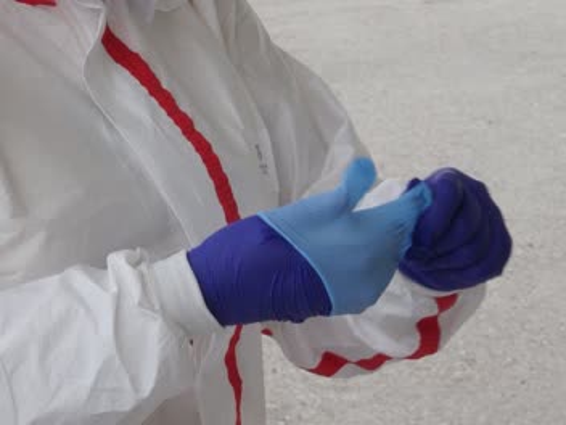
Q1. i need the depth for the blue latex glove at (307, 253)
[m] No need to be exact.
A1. roughly 1.57m

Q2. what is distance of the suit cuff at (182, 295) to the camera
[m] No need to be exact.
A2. roughly 1.55m

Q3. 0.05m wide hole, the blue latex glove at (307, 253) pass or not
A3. nope

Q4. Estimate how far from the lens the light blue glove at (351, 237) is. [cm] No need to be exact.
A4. roughly 159cm

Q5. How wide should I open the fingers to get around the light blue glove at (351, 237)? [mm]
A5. roughly 104mm

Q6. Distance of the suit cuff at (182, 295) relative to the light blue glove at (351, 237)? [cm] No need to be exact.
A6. roughly 16cm

